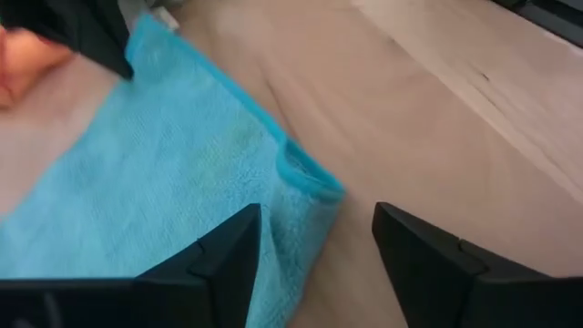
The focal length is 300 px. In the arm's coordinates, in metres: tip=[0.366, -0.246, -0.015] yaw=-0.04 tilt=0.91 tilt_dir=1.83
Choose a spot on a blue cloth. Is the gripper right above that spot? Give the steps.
Blue cloth: at (183, 154)
Going straight down, the gripper lands at: (321, 218)
Gap right in the image ≈ -0.068 m
Gap up in the image ≈ 0.040 m
Image right, in the arm's axes = (cos(yaw), sin(yaw)) = (cos(-0.04), sin(-0.04)) = (0.999, -0.040)
Image up, in the arm's axes = (-sin(yaw), cos(yaw)) = (0.040, 0.999)
Move = gap right × image right + gap up × image up = -0.068 × (0.999, -0.040) + 0.040 × (0.040, 0.999) = (-0.066, 0.043) m
Goal = tip + move = (0.366, -0.246) + (-0.066, 0.043) = (0.300, -0.203) m
Distance to move = √((-0.066)² + 0.043²) = 0.079 m
Lined up (within 0.02 m)? 0.079 ≥ 0.02, so no
